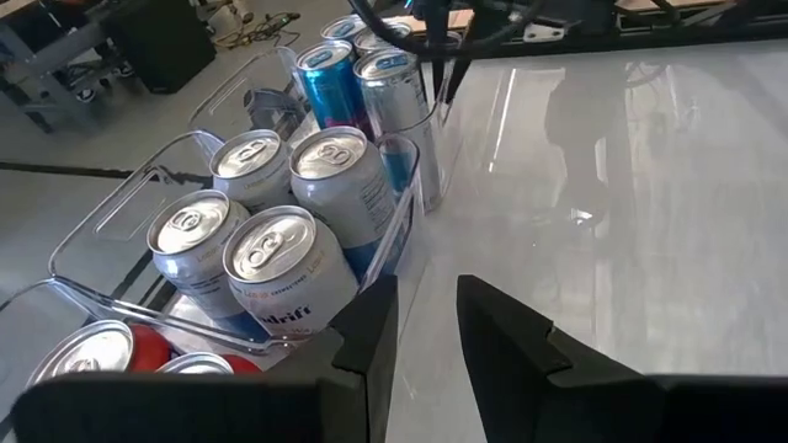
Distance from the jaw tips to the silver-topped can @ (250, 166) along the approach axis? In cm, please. 18 cm
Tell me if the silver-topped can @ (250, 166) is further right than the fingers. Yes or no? no
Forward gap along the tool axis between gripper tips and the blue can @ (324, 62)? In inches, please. 11 in
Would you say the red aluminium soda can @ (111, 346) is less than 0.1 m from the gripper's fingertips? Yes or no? no
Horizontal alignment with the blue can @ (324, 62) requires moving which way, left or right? left
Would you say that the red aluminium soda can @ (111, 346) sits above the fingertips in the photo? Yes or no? no
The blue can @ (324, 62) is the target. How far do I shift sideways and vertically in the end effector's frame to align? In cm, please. 7 cm left and 7 cm up
